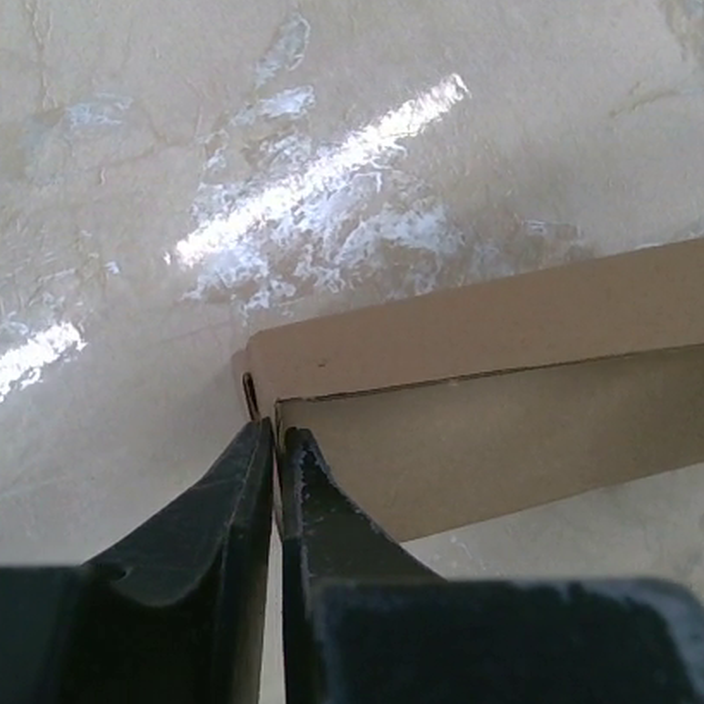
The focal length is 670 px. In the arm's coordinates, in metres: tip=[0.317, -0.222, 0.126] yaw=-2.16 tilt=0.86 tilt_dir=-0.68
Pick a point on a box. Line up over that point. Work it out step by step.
Box: at (463, 407)
Where the gripper would land: (258, 395)
Gap right in the image ≈ 0.050 m
Gap up in the image ≈ 0.004 m
Image right, in the arm's axes = (cos(yaw), sin(yaw)) = (cos(-2.16), sin(-2.16)) = (-0.556, -0.831)
Image up, in the arm's axes = (-sin(yaw), cos(yaw)) = (0.831, -0.556)
Move = gap right × image right + gap up × image up = 0.050 × (-0.556, -0.831) + 0.004 × (0.831, -0.556) = (-0.024, -0.044) m
New position = tip + move = (0.317, -0.222) + (-0.024, -0.044) = (0.293, -0.266) m
Length of the move = √((-0.024)² + (-0.044)²) = 0.050 m
Already lined up (within 0.02 m)? 0.050 ≥ 0.02, so no
